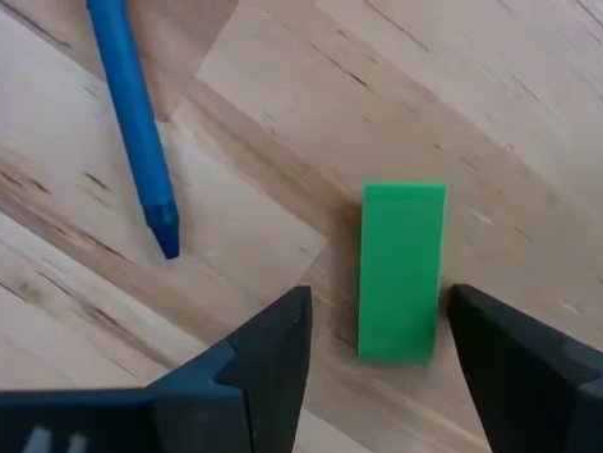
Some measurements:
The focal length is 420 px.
If things can only be pushed rightward in the camera's view, which of the blue crayon or the small green eraser block at column 405, row 206 should be pushed to widen the gap between them? Answer: the small green eraser block
With y growing downward, would a filter keeping objects whose y is smaller than the y of the blue crayon keep the small green eraser block at column 405, row 206? Answer: no
A pointer held at the blue crayon should indicate the small green eraser block at column 405, row 206. Which way in the image does it aim horizontally, left or right? Answer: right
